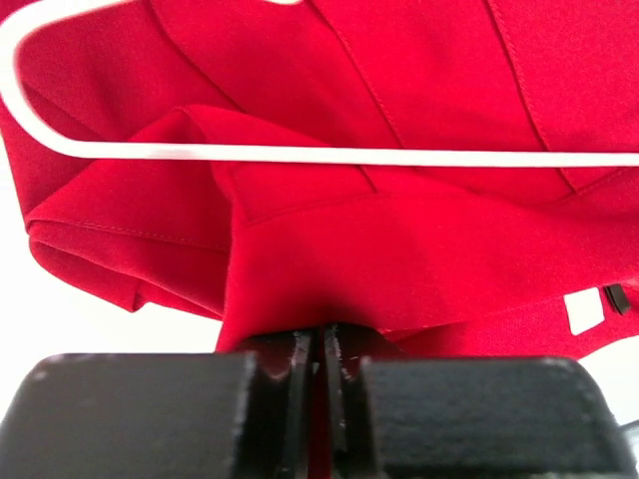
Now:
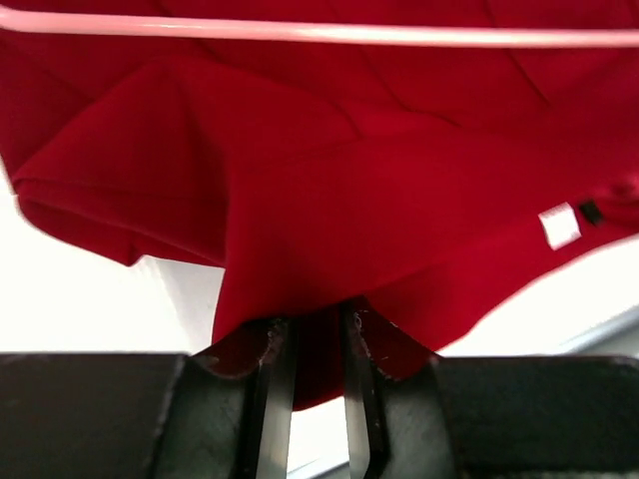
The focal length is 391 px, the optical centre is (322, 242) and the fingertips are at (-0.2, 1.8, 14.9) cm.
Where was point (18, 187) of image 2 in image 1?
[30, 228]
